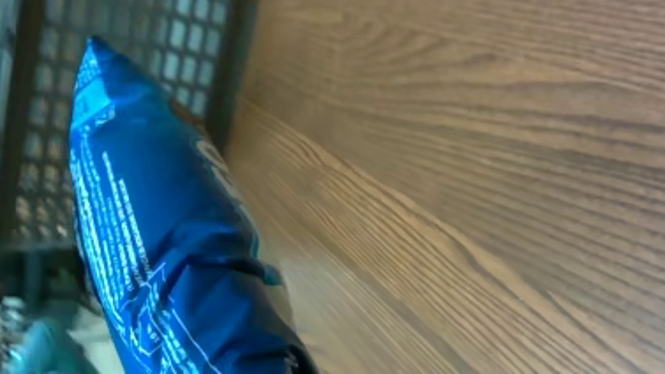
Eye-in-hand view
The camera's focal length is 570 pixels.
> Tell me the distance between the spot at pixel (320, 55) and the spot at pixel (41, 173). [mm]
The distance is about 319 mm.
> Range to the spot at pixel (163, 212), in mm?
91 mm.
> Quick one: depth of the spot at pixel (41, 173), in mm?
575 mm, roughly.
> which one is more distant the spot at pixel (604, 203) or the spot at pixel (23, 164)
The spot at pixel (23, 164), it's more distant.
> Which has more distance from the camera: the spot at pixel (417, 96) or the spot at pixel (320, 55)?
The spot at pixel (320, 55) is the farther one.
